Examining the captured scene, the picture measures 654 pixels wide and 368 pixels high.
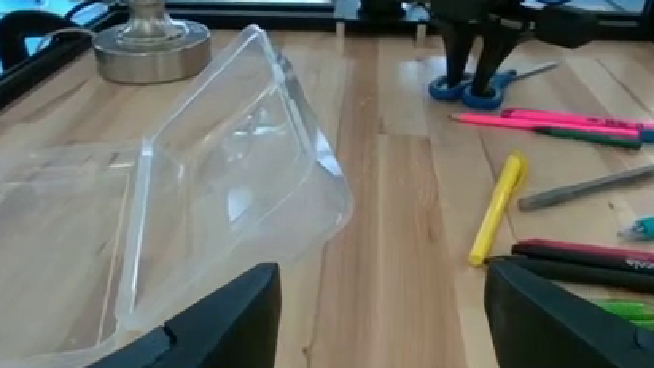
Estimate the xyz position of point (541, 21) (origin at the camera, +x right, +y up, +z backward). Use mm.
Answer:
(179, 135, -426)

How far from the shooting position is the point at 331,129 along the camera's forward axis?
18.06 inches

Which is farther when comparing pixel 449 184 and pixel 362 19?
pixel 362 19

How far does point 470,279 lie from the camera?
0.971 ft

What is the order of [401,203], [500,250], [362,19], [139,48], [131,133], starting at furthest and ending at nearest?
1. [362,19]
2. [139,48]
3. [131,133]
4. [401,203]
5. [500,250]

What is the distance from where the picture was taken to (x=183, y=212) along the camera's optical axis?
1.164 ft

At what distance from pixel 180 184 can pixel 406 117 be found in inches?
8.45

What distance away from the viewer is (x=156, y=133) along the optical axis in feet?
1.408

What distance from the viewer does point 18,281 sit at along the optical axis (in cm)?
30.1

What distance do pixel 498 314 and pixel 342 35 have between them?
631 mm

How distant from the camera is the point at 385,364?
0.248 meters

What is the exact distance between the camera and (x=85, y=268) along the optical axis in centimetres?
30.9

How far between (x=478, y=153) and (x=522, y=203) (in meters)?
0.078

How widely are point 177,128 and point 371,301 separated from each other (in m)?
0.245

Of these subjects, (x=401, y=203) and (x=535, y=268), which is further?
(x=401, y=203)

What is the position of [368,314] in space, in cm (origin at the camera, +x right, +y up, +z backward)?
(2.2, -7.0, -27.4)

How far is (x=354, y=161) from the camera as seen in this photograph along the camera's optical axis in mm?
412

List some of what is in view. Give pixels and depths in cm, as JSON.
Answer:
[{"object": "box", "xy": [115, 227], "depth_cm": 34.4}]
